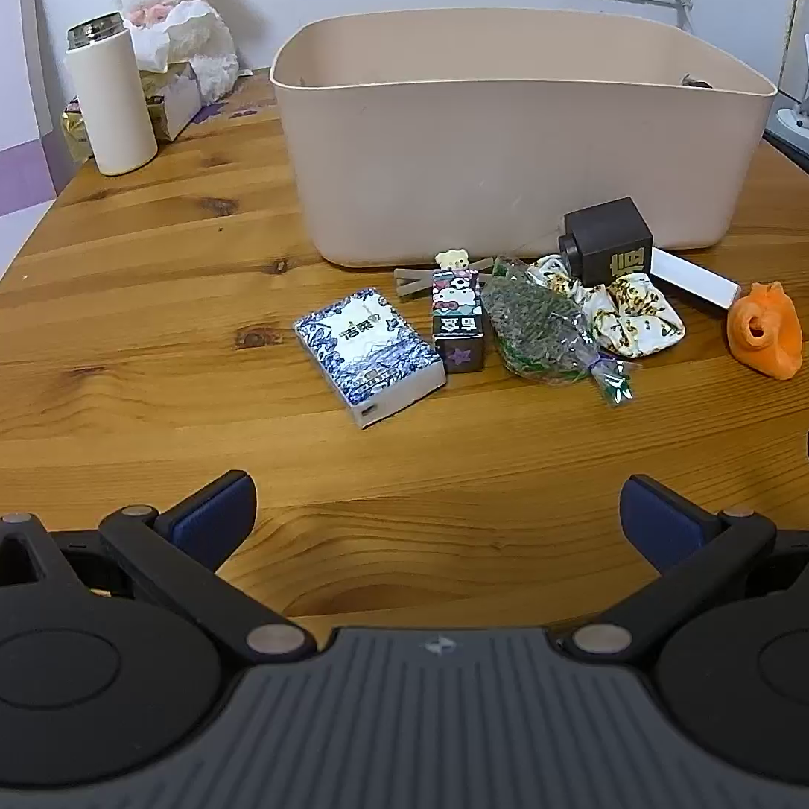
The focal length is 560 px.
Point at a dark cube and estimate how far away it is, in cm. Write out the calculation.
Position in the image: (607, 242)
Endpoints: (596, 204), (615, 280)
Size in pixels = sqrt((615 - 596)^2 + (280 - 204)^2) = 78 px
Actual size ≈ 4.3 cm
Distance = focal length * actual size / size in pixels = 560 * 4.3 / 78 = 30.9 cm
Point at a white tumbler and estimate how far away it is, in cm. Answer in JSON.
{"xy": [102, 64], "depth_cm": 38.7}
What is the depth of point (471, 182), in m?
0.29
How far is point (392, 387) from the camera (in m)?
0.24
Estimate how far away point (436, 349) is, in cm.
26.5
